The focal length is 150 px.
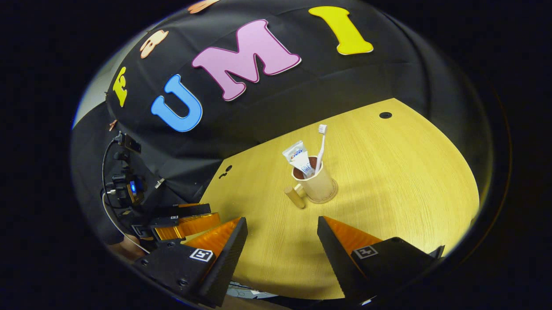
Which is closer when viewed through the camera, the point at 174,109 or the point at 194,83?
the point at 194,83

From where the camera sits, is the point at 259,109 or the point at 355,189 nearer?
the point at 355,189

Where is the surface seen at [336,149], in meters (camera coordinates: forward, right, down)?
(0.440, 0.201, -0.021)

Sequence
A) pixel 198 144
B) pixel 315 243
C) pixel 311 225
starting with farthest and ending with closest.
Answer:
1. pixel 198 144
2. pixel 311 225
3. pixel 315 243

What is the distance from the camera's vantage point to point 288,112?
60.1 cm

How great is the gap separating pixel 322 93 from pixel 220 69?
42.9cm

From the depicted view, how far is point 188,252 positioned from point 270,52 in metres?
0.595

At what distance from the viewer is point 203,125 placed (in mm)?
647

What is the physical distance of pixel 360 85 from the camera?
18.08 inches

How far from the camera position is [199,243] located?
8.4 centimetres

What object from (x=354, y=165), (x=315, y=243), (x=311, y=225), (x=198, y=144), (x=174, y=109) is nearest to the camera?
(x=315, y=243)

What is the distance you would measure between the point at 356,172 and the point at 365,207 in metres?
0.116

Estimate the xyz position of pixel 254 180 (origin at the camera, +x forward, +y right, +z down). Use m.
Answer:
(0.547, -0.084, 0.114)

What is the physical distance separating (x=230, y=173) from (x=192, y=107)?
1.412ft

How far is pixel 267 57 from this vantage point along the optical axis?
15.90 inches

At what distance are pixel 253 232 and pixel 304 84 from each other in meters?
0.613

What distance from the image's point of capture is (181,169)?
2.842ft

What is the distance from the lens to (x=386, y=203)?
21.6 centimetres

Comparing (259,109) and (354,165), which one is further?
(259,109)

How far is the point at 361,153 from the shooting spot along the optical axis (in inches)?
14.44

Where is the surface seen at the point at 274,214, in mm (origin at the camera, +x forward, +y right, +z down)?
(369, -4, 192)

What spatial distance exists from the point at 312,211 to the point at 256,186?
255 millimetres

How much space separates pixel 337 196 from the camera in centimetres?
31.3
